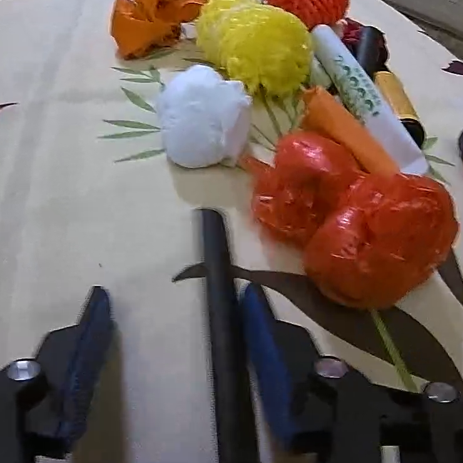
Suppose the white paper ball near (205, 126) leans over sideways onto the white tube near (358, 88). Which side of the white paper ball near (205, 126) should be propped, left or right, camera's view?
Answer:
right
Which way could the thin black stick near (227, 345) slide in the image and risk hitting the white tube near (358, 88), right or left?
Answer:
right
